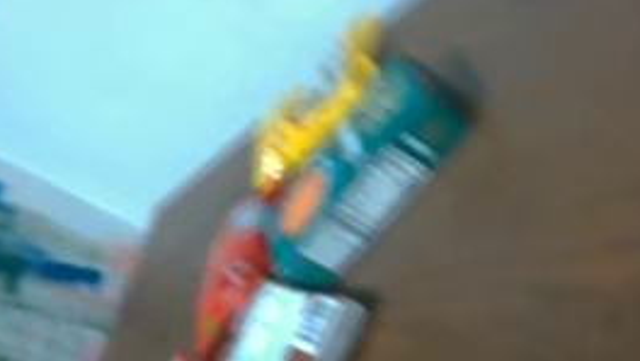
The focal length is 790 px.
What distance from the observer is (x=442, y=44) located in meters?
0.620

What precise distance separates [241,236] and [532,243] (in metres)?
0.315

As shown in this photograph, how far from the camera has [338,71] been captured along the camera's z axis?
686mm

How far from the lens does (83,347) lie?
1.284 meters

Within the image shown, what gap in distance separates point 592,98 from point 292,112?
32.4 cm

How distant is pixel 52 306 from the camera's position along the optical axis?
1.280 m

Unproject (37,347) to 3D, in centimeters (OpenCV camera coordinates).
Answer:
(-47.0, 27.7, 124.2)

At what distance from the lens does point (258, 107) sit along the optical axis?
3.145 feet

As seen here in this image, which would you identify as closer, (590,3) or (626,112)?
(626,112)

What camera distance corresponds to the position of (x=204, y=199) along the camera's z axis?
3.087 feet

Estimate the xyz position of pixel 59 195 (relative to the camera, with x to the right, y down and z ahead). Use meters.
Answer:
(-0.464, 0.024, 1.358)

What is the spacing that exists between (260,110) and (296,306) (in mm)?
465

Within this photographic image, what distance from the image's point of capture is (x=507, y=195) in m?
0.452

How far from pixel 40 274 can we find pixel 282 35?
0.693 m

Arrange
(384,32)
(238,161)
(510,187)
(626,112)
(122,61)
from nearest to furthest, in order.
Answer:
(626,112) < (510,187) < (384,32) < (238,161) < (122,61)

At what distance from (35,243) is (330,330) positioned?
37.62 inches

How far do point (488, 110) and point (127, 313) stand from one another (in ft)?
2.092

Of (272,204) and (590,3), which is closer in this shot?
(590,3)

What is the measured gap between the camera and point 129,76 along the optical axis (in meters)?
1.003

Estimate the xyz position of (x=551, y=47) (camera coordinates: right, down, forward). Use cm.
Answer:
(13.1, -7.5, 49.3)

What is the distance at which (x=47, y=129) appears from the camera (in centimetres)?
119.4

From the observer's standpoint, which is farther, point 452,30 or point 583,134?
point 452,30

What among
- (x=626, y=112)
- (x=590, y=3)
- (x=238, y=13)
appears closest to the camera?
(x=626, y=112)
